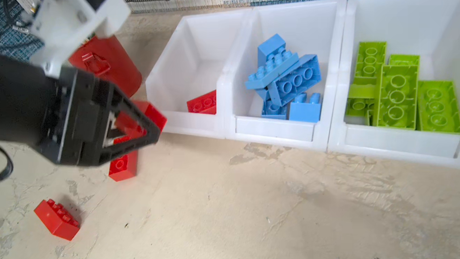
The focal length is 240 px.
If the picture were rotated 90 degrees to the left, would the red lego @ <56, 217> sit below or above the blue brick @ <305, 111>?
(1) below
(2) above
1
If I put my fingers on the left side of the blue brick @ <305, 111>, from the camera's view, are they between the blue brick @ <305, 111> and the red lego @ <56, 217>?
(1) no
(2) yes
2
